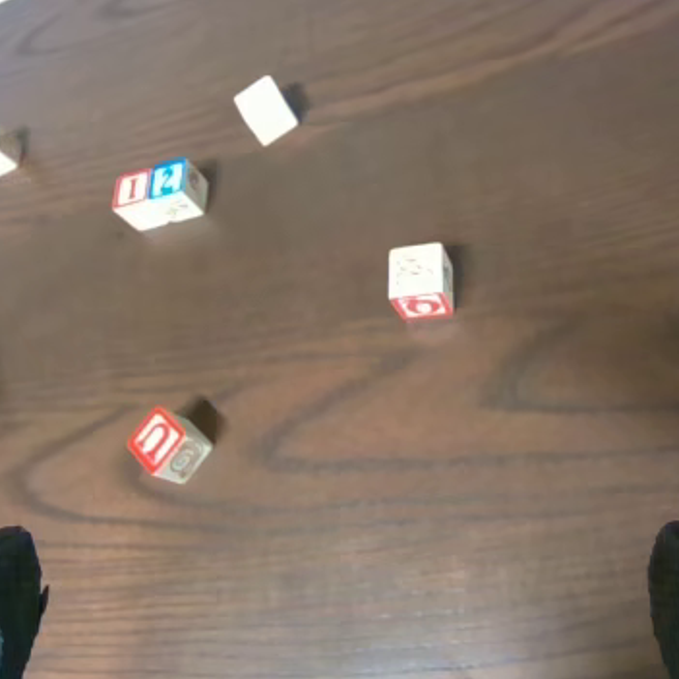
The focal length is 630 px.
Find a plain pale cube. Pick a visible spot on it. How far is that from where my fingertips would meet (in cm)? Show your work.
Where the fingertips would meet: pixel (333, 574), depth ~ 9.5 cm
Plain pale cube: pixel (265, 111), depth ~ 44.1 cm
Ahead = object depth - fingertip depth = 44.1 - 9.5 = 34.6 cm
Right of the fingertips ~ -4.8 cm
Down from the fingertips ~ -19.8 cm
Total distance = sqrt(ahead**2 + right**2 + down**2) = sqrt(34.6**2 + (-4.8)**2 + (-19.8)**2) = 40.2 cm
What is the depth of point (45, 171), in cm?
54.7
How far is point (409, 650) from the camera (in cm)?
29.7
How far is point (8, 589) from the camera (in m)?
0.087
